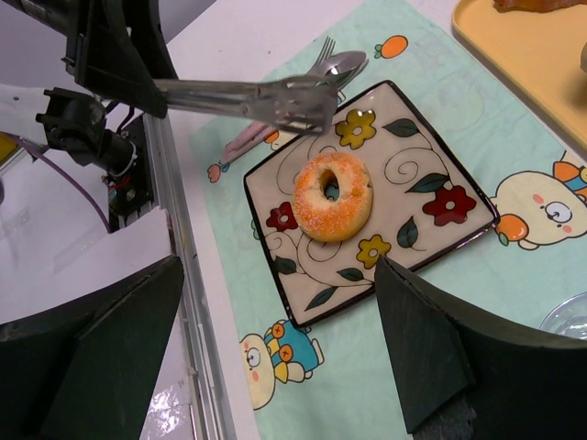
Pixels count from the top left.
need to line the fingers up with the tray at (535,48), which way, left or right?
right
How far is it, along the gripper's heading, from the fingertips to the tray at (535,48)?
274 mm
For the flowered square plate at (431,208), what's the left/right correction for the gripper?
132 mm to the right
